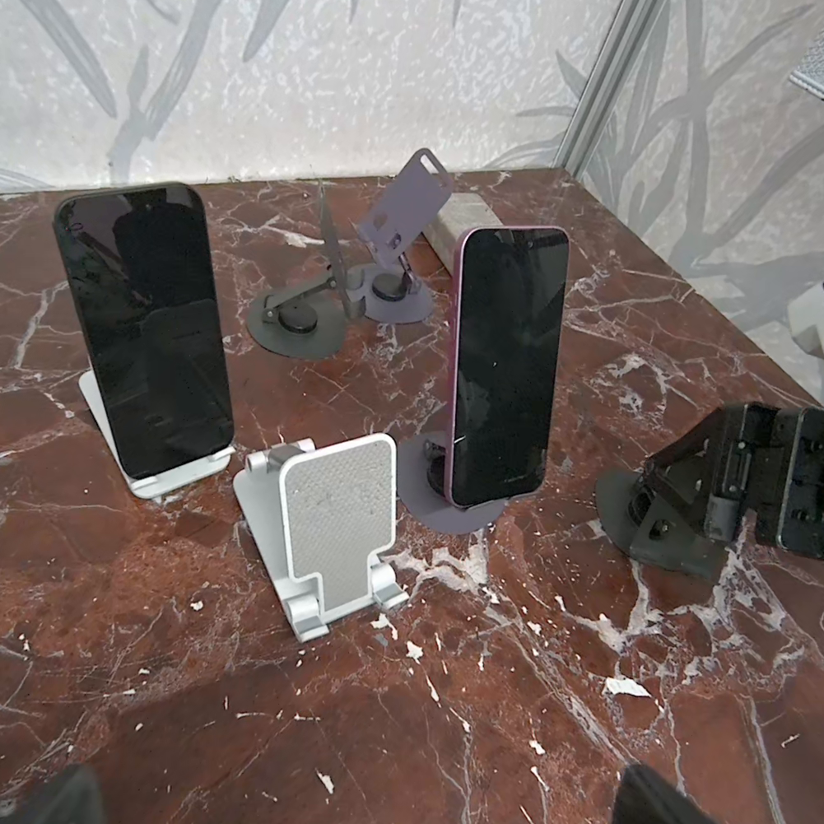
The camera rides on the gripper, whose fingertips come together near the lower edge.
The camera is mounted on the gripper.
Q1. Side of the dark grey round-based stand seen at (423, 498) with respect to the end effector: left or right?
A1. Going by the photo, right.

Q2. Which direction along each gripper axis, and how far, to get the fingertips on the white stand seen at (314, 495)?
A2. It's 21 mm left, 40 mm down and 179 mm forward in the gripper's frame.

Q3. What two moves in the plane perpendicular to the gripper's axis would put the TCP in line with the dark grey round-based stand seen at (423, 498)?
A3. It's 47 mm right and 96 mm down.

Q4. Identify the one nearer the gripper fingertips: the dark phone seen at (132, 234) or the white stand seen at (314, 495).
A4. The closer one is the white stand.

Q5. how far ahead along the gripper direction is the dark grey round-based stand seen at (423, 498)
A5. Around 279 mm to go.

